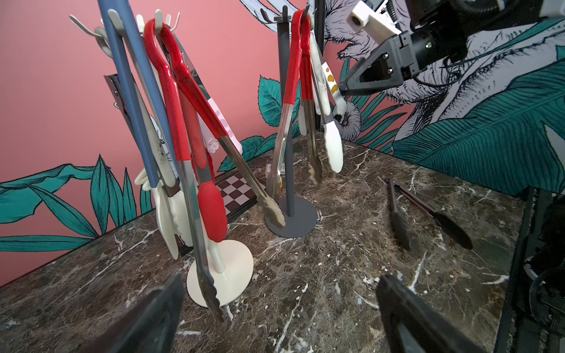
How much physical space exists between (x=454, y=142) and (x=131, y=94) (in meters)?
0.83

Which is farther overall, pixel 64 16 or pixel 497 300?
pixel 64 16

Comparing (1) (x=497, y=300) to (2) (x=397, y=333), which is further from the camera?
(1) (x=497, y=300)

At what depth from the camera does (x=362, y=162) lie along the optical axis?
706mm

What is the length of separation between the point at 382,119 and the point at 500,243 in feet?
1.61

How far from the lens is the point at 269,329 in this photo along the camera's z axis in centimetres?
33.6

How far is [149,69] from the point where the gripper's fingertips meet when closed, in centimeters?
19.7

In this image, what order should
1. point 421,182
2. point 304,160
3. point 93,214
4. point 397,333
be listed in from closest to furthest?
1. point 397,333
2. point 93,214
3. point 421,182
4. point 304,160

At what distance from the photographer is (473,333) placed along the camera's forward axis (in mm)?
310

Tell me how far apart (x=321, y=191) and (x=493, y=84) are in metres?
0.52

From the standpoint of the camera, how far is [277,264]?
0.43m

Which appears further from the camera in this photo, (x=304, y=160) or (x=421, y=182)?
(x=304, y=160)

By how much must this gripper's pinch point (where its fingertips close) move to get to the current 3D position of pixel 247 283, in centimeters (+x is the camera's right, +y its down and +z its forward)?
(-6.0, 16.0, 30.2)

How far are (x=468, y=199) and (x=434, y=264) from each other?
10.00 inches

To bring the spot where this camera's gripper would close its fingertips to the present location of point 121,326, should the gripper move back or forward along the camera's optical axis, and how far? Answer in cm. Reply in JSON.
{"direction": "back", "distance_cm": 3.1}

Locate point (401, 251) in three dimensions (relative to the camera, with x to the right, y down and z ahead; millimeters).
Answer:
(269, 163, 428)

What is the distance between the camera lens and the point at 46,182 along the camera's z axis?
0.46m

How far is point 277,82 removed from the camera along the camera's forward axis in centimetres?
80.4

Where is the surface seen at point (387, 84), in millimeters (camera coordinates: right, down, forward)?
(169, -125, 303)

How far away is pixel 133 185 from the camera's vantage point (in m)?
0.58

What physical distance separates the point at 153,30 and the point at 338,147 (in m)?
0.30

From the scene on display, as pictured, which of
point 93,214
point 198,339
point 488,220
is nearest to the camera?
point 198,339

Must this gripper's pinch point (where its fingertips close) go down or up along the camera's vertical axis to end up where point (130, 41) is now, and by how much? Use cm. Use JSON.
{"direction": "up", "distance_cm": 15.1}

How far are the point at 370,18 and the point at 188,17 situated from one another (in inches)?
18.85

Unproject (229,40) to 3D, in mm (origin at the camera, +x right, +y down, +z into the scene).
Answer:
(-151, -389, 629)

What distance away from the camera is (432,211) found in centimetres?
48.6

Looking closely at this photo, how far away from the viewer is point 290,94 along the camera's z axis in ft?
1.02
